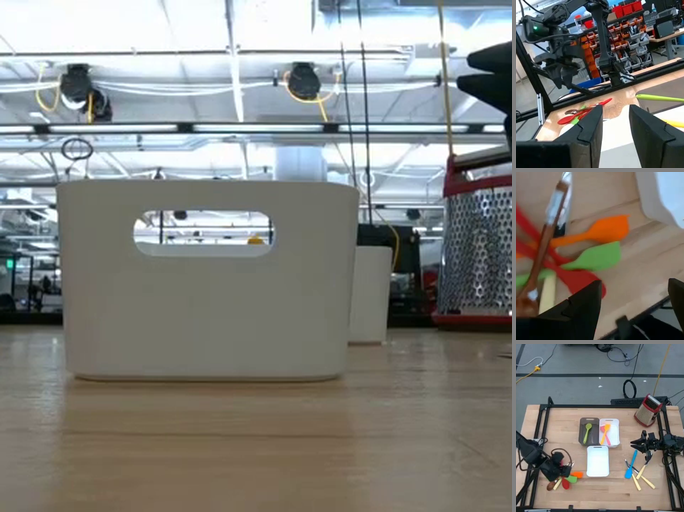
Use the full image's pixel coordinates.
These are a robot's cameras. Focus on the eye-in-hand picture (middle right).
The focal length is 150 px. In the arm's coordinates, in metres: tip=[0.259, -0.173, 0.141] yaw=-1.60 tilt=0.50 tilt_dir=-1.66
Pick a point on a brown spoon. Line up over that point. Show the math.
Brown spoon: at (539, 260)
Going straight down, the gripper lands at: (582, 240)
Error right in the image: about -0.061 m
Error up in the image: about -0.014 m
Image right, in the arm's axes = (cos(yaw), sin(yaw)) = (cos(-1.60), sin(-1.60)) = (-0.029, -1.000)
Image up, in the arm's axes = (-sin(yaw), cos(yaw)) = (1.000, -0.029)
Move = error right * image right + error up * image up = -0.061 * (-0.029, -1.000) + (-0.014) * (1.000, -0.029) = (-0.012, 0.061) m
New position = tip + move = (0.259, -0.173) + (-0.012, 0.061) = (0.247, -0.112) m
Distance to move = sqrt((-0.012)^2 + 0.061^2) = 0.062 m
Lined up before moving (within 0.02 m)? 0.062 >= 0.02, so no
